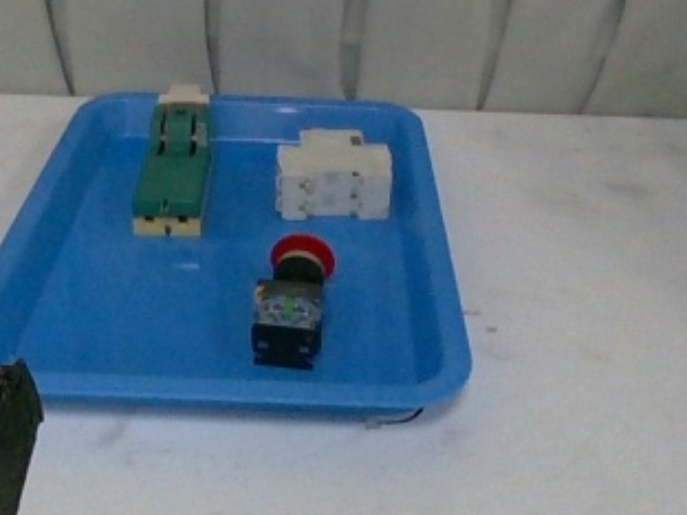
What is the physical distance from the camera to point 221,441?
1.424 ft

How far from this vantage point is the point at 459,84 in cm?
71.8

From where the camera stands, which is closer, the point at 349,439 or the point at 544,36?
the point at 349,439

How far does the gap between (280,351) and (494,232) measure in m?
0.20

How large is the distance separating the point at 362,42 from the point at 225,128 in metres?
0.13

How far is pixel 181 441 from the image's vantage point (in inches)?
17.01

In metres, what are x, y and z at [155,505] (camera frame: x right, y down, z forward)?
(-0.085, 0.111, 0.401)

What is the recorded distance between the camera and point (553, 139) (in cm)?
71.1

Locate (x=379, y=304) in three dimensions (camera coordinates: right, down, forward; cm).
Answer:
(2.1, 2.7, 52.7)

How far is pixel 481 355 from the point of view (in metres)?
0.50

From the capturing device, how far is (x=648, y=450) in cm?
44.8

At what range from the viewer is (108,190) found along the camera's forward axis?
2.000ft

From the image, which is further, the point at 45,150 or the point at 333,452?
the point at 45,150

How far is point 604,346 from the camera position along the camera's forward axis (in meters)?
0.51

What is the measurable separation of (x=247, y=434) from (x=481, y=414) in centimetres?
12.0

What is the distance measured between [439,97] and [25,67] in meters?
0.34

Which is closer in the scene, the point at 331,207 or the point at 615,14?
the point at 331,207

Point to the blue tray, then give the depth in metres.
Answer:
(93, 298), 0.514 metres
